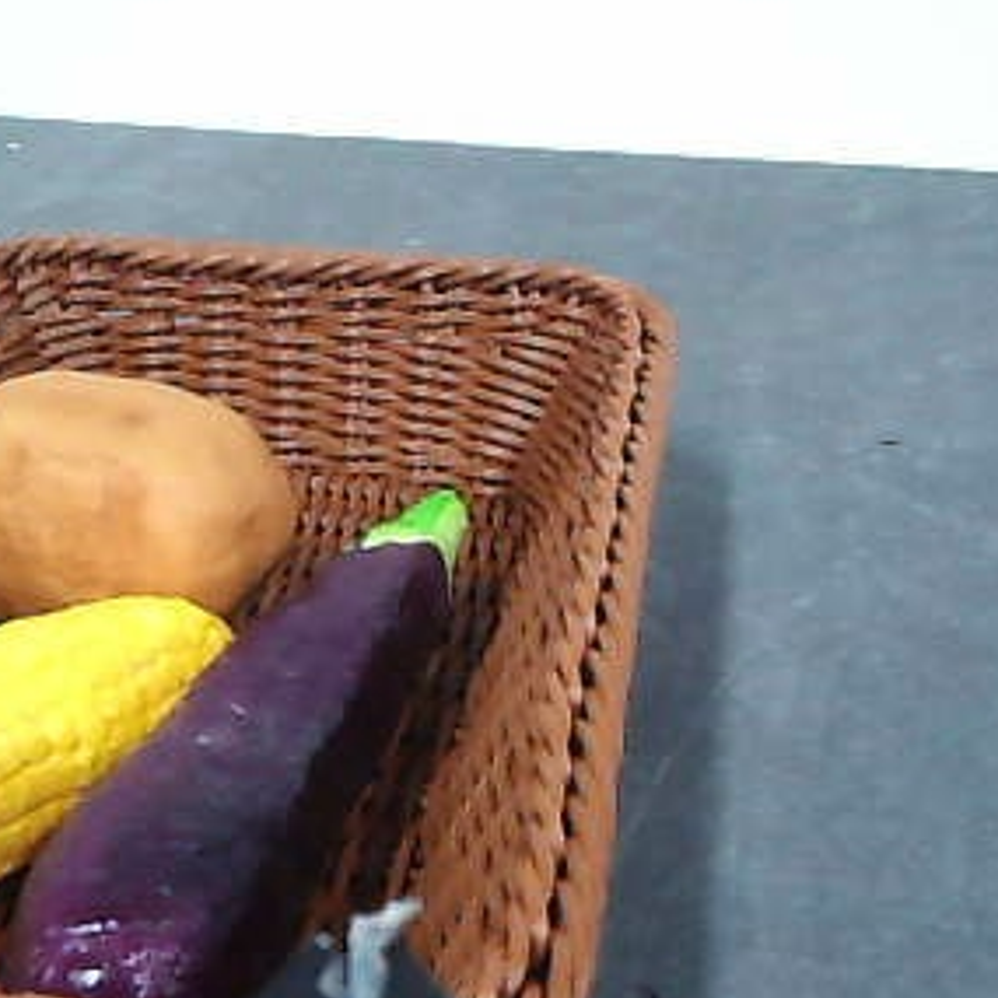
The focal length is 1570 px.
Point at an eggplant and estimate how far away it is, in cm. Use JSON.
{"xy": [176, 880], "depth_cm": 23.7}
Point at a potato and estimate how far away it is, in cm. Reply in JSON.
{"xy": [68, 488], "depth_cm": 32.1}
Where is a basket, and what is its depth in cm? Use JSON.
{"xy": [393, 376], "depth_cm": 42.4}
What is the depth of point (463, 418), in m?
0.423
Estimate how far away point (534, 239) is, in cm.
61.6
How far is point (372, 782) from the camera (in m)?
0.325
